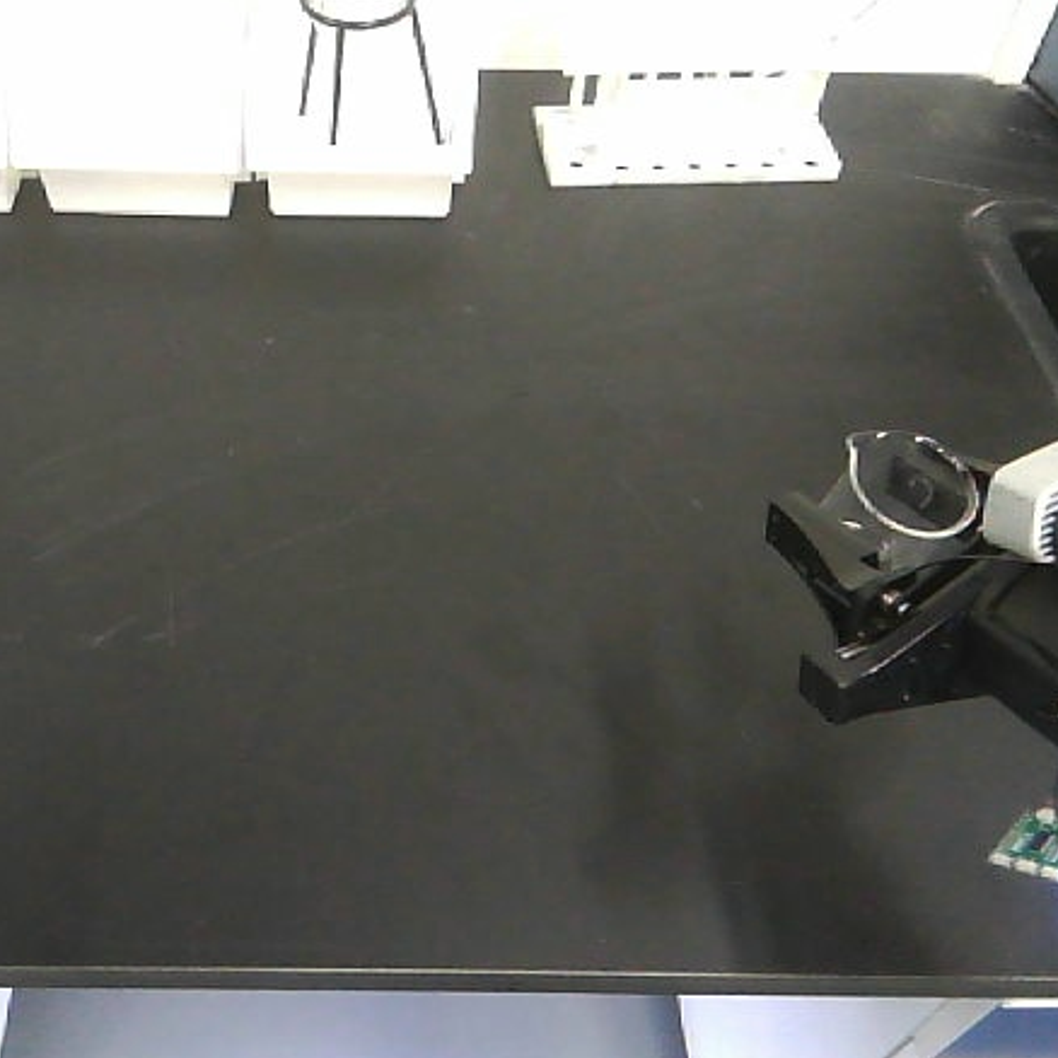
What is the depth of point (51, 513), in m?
0.679
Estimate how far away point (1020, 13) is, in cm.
94.0
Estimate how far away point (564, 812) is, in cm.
56.2
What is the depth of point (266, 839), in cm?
55.6
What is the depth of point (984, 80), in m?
0.988
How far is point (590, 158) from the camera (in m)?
0.895
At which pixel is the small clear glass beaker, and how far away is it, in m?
(914, 493), 0.480 m
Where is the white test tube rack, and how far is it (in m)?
(617, 126), 0.892 m
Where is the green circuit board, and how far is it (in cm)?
(1047, 841), 38.0 cm
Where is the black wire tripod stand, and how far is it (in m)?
(419, 35), 0.969 m
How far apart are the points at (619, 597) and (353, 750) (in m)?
0.169
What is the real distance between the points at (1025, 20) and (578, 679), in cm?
71.5
